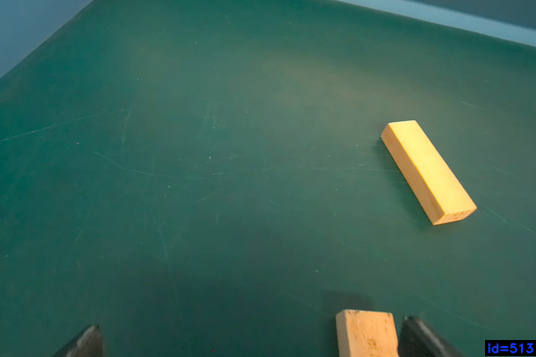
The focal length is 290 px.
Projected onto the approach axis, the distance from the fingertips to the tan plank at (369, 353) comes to 2.2 centimeters.
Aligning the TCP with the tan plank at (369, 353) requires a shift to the right.
